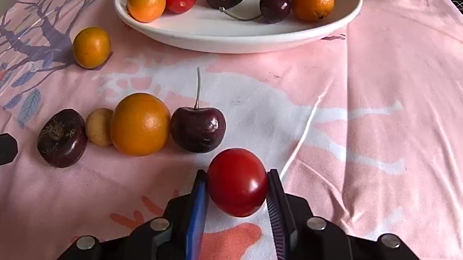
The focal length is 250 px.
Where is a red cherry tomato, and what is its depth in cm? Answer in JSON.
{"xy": [238, 181], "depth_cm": 10.5}
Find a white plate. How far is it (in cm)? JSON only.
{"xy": [204, 28], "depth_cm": 20.9}
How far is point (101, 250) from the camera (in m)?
0.06
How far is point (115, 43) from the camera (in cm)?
21.0
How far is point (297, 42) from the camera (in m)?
0.17
